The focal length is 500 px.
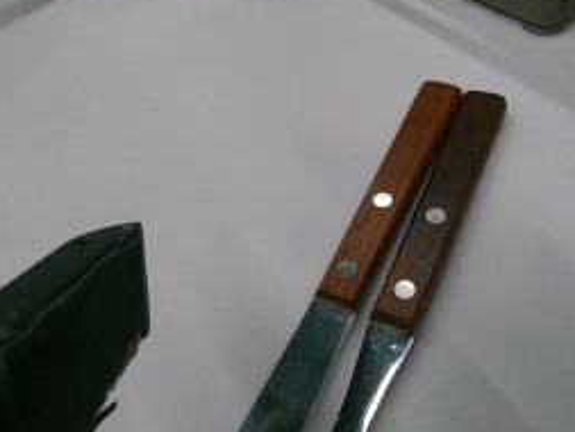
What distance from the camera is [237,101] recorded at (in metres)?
0.210

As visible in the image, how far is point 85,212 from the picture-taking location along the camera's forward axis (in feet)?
0.613

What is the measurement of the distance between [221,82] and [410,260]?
126mm

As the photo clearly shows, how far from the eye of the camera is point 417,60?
0.206 meters

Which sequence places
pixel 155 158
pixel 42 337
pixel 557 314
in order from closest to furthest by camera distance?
1. pixel 42 337
2. pixel 557 314
3. pixel 155 158

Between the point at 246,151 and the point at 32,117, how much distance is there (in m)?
0.106

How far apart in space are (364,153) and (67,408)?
136 millimetres

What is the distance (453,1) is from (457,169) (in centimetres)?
11.6

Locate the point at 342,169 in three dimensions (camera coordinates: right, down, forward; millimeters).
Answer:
(20, -17, 177)

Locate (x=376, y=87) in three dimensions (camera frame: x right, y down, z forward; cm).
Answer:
(3.7, -5.3, 20.0)

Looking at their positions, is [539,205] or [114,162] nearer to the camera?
[539,205]

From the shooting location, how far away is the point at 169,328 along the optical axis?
151mm

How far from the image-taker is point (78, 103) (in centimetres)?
22.9

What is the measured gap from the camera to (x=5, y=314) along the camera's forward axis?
0.194 feet

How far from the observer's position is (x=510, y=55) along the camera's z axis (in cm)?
19.7

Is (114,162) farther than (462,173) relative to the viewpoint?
Yes

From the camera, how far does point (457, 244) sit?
0.492ft

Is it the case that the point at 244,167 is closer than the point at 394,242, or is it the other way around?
the point at 394,242

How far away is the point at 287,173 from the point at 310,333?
65 millimetres

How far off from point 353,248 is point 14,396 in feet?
0.335

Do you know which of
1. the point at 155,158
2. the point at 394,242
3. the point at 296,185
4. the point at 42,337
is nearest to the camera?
the point at 42,337

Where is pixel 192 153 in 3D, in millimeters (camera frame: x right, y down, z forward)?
(-37, -24, 196)

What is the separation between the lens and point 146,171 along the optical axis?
7.63 inches
